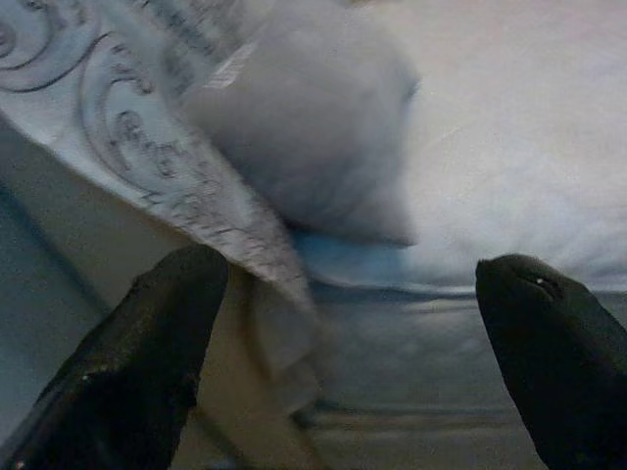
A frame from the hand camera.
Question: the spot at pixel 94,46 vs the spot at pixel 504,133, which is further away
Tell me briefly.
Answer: That's the spot at pixel 504,133.

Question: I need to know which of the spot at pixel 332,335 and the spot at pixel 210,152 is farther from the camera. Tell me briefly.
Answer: The spot at pixel 332,335.

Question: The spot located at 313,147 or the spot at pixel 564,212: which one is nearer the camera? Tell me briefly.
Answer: It looks like the spot located at 313,147 is nearer.

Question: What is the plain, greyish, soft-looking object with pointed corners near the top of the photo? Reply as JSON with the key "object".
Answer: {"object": "pillow"}

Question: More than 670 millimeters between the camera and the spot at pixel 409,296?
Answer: no

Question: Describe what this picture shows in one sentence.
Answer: Two dark gripper fingers reach in from the lower corners towards a pale cushioned surface, with a plain greyish pillow lying beside an ornate scroll-patterned piece.

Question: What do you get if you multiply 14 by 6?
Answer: Multiplying 14 by 6 gives 84.

